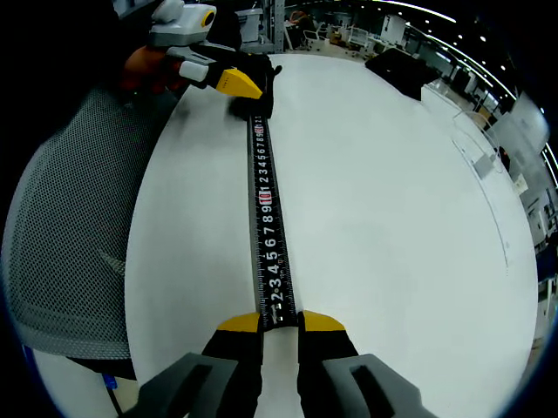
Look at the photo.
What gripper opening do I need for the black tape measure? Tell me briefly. roughly 2.5 centimetres
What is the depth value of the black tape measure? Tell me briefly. 13.1 centimetres or so.
